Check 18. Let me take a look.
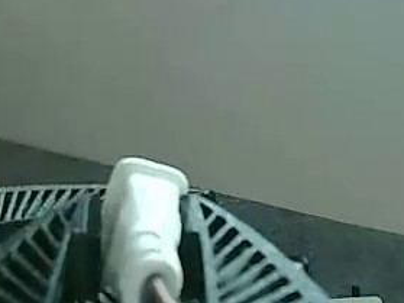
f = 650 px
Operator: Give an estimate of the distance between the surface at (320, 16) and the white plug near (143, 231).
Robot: roughly 46.0 cm
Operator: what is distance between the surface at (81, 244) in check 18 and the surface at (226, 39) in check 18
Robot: roughly 49.7 cm
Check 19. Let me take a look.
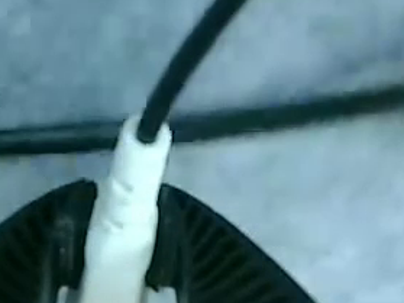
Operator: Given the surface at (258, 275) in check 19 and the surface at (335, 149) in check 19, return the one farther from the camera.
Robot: the surface at (335, 149) in check 19
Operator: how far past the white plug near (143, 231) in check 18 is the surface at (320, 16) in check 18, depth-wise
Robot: roughly 42.9 cm
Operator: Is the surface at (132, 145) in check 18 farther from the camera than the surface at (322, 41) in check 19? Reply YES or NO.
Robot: YES
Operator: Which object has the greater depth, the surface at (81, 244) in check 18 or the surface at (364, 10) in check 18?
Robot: the surface at (364, 10) in check 18
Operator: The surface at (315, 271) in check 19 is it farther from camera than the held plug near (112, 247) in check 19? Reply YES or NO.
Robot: YES
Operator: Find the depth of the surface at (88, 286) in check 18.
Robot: roughly 11.5 cm
